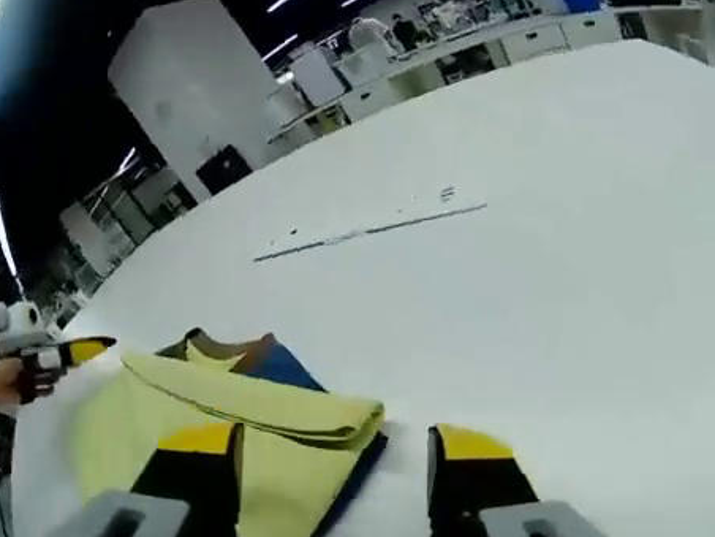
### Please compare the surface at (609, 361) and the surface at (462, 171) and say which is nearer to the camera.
the surface at (609, 361)

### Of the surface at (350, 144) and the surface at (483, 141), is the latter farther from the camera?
No

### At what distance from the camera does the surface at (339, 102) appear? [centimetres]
206.1 centimeters.

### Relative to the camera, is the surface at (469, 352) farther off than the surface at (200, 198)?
No

